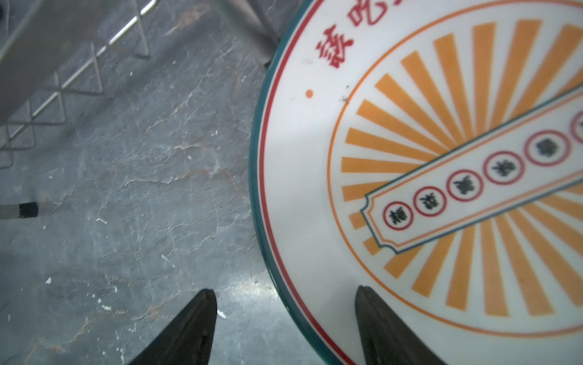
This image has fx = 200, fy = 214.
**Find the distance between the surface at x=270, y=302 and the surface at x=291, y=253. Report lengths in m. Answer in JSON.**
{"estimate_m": 0.05}

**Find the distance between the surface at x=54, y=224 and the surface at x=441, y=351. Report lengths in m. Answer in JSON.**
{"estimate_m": 0.33}

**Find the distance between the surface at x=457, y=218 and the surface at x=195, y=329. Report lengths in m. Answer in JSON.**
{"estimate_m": 0.11}

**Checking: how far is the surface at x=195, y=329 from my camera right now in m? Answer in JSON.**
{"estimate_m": 0.07}

